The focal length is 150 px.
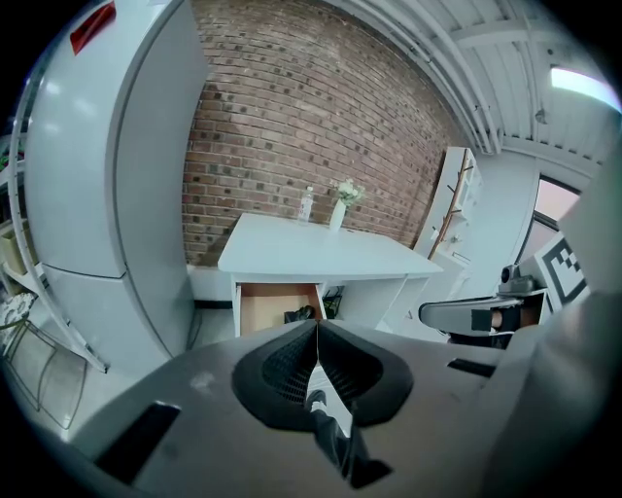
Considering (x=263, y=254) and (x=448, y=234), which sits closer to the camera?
(x=263, y=254)

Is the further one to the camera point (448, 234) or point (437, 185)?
point (448, 234)

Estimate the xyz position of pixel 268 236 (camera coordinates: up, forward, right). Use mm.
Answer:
(47, 560, -173)

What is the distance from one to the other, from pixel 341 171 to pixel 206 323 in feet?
4.448

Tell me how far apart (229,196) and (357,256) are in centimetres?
73.2

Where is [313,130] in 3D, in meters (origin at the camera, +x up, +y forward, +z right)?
(0.686, 0.719, 0.002)

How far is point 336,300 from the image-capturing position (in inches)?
49.38

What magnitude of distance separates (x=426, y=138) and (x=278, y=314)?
1.818 meters

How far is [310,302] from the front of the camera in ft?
1.888

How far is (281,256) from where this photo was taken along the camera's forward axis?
0.440 meters

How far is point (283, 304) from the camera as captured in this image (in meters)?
0.549

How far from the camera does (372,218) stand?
3.804ft

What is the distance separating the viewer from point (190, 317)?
727mm

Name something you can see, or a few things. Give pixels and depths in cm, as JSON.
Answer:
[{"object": "drawer", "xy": [260, 306], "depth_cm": 51.3}, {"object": "umbrella", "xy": [302, 314], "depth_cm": 50.0}]

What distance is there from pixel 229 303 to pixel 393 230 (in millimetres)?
1539

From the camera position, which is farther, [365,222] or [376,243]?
[365,222]

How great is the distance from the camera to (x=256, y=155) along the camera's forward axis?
0.681 m

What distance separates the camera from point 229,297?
0.931m
